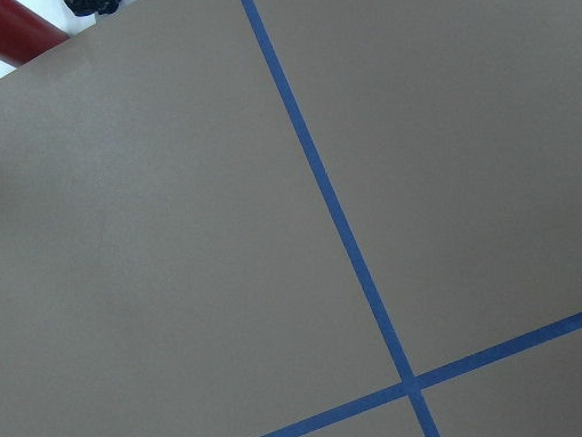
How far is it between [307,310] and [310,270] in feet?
0.10

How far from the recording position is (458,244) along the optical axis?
1.288 ft

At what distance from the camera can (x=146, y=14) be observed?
1.608 ft

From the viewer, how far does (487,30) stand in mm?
405

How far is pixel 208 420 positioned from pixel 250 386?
0.149ft

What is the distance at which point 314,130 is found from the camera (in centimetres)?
43.4

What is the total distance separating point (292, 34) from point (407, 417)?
0.32 meters

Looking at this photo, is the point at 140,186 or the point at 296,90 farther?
the point at 140,186

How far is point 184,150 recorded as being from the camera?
0.46 meters

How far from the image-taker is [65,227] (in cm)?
48.7

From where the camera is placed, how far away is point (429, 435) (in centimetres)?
38.3

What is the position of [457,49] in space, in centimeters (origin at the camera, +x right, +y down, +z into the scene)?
(13.0, -13.2, 41.0)

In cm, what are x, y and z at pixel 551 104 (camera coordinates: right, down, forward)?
(19.3, -8.5, 38.6)

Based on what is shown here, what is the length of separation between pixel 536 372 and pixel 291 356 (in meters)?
0.18

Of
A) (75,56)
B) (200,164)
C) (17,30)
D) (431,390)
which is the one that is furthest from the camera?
(17,30)

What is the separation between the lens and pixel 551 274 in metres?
0.37

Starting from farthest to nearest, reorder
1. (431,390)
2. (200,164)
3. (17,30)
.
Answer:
(17,30) → (200,164) → (431,390)

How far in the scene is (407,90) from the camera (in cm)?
41.6

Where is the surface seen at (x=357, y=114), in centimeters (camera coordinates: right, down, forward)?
(5.4, -8.4, 42.6)

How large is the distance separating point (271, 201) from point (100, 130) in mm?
177

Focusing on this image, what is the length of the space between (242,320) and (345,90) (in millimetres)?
204

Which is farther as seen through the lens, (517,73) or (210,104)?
(210,104)

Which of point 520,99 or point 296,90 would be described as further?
point 296,90
